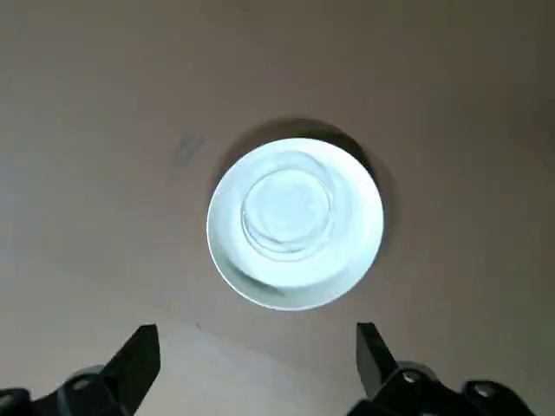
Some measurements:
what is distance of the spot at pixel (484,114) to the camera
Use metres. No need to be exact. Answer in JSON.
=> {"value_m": 0.36}
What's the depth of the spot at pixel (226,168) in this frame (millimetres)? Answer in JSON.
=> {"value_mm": 340}
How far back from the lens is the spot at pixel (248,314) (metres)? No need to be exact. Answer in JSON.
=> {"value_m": 0.38}
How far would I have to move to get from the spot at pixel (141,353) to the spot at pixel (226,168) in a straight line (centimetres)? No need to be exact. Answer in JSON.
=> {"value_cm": 24}
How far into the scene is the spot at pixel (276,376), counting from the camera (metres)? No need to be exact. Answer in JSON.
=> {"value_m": 0.40}
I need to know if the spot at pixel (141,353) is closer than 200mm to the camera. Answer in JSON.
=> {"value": true}
